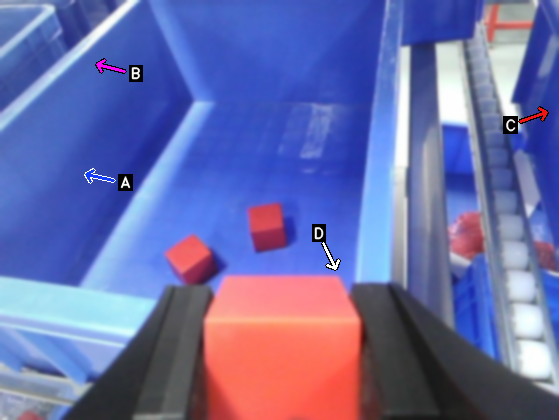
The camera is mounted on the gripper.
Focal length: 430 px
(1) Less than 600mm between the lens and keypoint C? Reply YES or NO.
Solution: YES.
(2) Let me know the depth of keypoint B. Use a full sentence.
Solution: Keypoint B is at a depth of 490mm.
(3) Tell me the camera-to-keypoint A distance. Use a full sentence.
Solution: Along the camera's viewing axis, keypoint A is 487mm out.
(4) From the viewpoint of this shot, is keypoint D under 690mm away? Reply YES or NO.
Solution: YES.
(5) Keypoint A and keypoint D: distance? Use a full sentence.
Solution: distance from keypoint A to keypoint D is roughly 294mm
